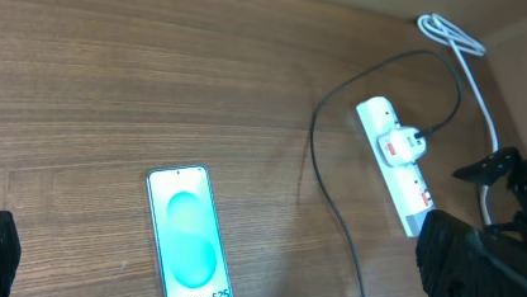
Operator: Camera distance of the phone?
Robot: 16.2 in from the camera.
Operator: How should I move, left or right, to get my gripper in line with the phone?
Robot: Left for the phone.
